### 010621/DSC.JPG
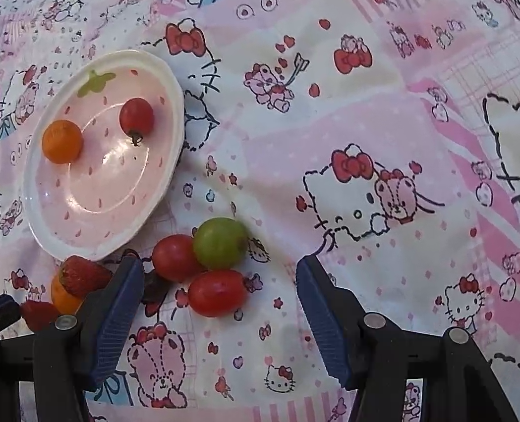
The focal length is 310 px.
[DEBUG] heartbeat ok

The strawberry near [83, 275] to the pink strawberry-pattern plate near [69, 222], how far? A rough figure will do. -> I'd say 90 mm.
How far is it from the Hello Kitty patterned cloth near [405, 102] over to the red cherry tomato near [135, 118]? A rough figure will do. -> It's about 197 mm.
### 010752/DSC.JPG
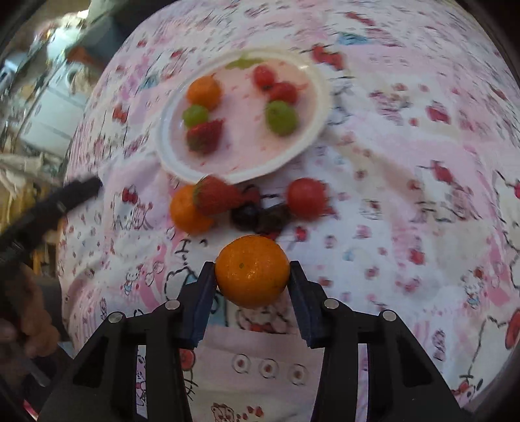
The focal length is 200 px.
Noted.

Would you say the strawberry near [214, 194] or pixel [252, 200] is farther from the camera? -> I'd go with pixel [252, 200].
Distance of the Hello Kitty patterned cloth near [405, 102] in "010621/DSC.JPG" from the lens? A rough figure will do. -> It's 163 mm away.
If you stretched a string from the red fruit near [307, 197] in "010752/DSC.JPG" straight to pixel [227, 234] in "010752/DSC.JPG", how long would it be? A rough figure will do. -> Approximately 73 mm.
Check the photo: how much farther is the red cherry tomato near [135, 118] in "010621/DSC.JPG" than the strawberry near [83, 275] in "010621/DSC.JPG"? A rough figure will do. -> by 37 mm
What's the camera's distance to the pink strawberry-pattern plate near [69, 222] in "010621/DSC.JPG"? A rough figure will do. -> Estimated at 244 mm.
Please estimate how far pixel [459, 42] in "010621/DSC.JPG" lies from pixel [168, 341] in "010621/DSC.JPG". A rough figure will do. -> It comes to 283 mm.
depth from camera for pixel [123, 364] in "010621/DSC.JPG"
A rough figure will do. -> Somewhere near 183 mm.
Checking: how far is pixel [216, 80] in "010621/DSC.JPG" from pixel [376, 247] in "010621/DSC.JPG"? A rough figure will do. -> Around 166 mm.
